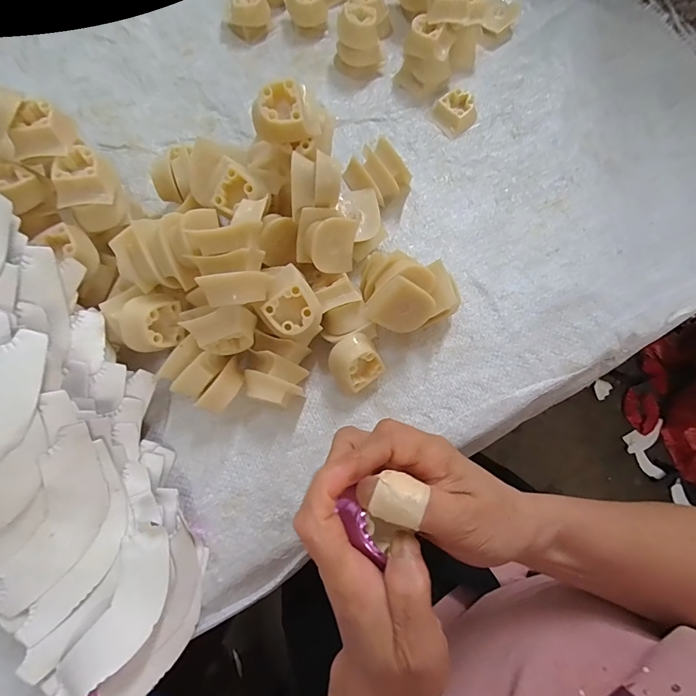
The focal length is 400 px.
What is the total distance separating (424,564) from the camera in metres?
0.176

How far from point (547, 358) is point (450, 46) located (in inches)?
12.42

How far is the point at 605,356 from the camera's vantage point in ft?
1.096

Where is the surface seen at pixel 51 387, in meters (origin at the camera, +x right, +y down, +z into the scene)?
(-0.172, 0.024, 0.233)

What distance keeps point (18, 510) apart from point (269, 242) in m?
0.229

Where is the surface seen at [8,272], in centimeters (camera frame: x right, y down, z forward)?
(-19.8, -4.4, 23.8)

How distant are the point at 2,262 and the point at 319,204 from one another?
19.5 centimetres

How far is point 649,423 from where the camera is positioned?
102.9cm

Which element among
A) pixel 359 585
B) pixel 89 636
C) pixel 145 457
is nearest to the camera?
pixel 359 585

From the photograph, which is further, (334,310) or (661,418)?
(661,418)

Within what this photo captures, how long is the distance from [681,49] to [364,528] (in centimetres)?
59.1

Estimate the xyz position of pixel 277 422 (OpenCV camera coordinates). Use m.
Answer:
(-0.054, 0.058, 0.305)

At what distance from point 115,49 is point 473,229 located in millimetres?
409

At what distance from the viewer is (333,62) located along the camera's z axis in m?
0.431

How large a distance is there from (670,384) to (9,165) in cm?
133.6

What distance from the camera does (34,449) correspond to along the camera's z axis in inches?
8.82

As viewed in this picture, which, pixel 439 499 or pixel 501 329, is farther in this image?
pixel 501 329

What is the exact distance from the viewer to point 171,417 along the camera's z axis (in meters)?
0.302

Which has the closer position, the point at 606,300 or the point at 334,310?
the point at 334,310

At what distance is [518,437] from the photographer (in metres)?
1.048

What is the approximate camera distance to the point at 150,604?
0.237m

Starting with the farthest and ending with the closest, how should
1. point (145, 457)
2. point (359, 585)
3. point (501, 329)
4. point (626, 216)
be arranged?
point (626, 216), point (501, 329), point (145, 457), point (359, 585)

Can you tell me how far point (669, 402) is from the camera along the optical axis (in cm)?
103.1
